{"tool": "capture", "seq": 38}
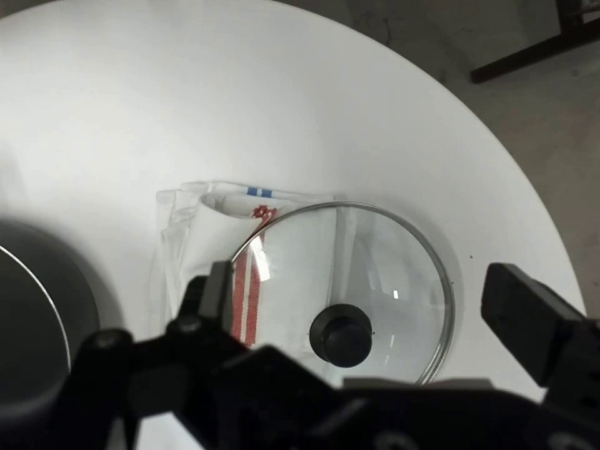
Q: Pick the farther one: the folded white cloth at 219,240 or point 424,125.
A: Point 424,125.
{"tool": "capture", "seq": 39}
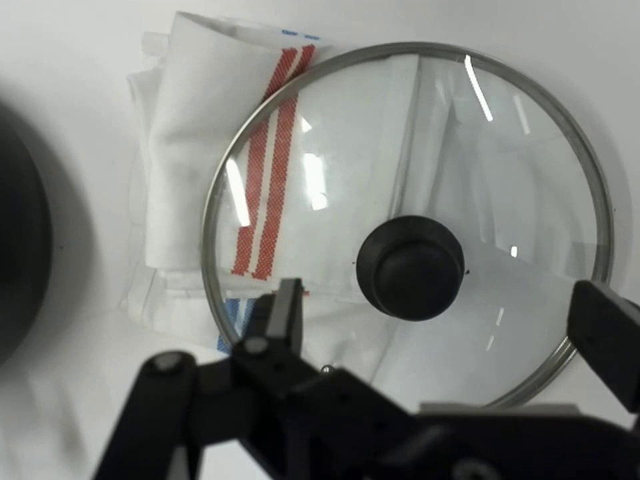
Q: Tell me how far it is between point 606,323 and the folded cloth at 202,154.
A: 22.5 centimeters.
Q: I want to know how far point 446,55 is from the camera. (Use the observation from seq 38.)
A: 124.1 centimeters.
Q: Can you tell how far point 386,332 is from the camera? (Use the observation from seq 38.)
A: 48.8 centimeters.
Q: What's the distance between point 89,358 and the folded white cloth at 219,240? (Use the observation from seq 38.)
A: 30.9 centimeters.
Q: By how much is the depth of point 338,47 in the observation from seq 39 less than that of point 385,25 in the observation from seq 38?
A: 91.4 centimeters.
